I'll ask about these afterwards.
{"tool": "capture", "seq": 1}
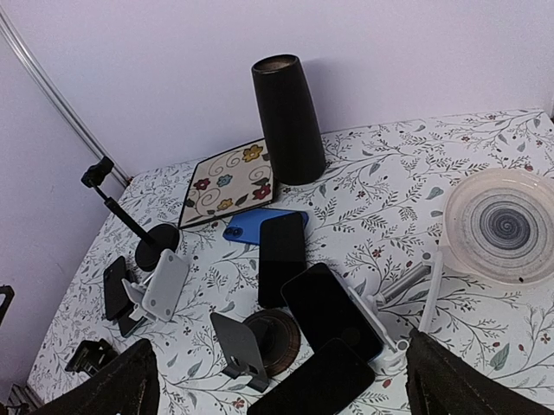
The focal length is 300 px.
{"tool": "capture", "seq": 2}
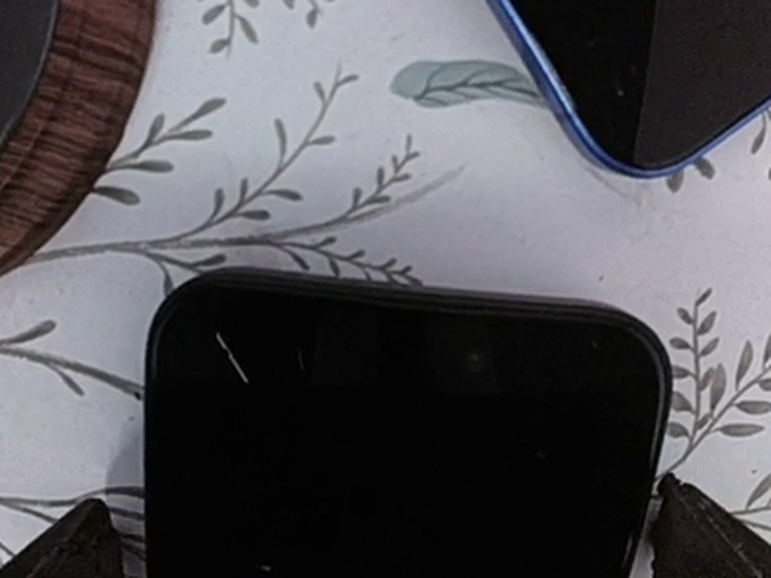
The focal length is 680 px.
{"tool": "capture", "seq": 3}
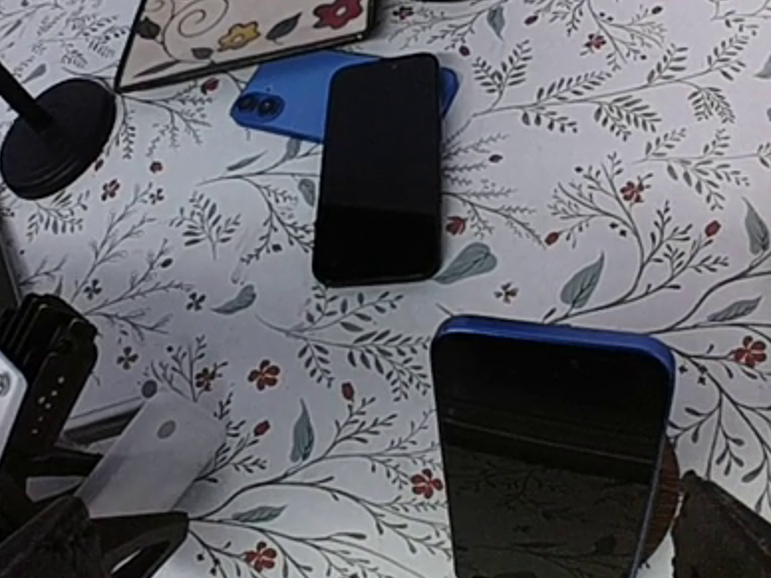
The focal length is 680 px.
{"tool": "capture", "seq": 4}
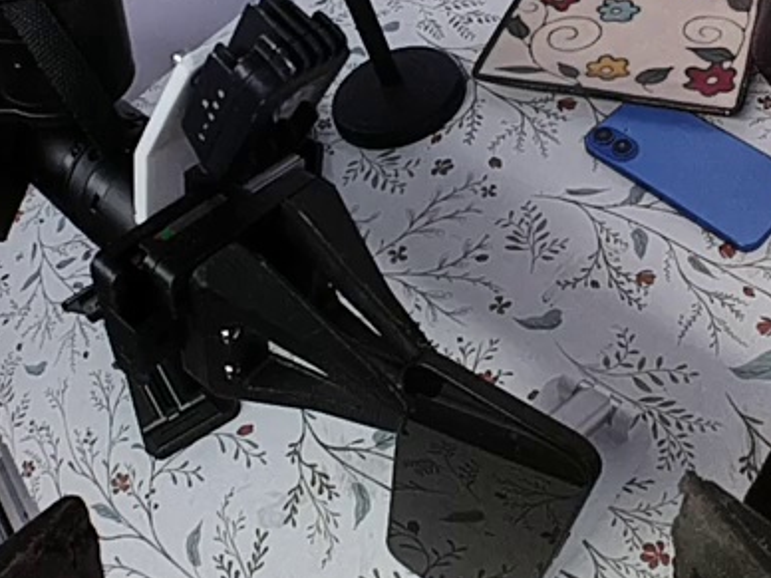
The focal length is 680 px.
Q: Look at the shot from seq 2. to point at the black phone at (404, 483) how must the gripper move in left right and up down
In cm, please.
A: 0.2 centimetres to the right, 1.3 centimetres up.
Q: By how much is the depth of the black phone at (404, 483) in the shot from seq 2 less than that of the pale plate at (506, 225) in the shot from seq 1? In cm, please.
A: 21.4 centimetres.
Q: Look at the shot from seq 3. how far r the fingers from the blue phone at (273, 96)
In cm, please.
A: Approx. 37.9 centimetres.
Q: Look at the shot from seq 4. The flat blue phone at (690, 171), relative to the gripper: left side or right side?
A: Right.
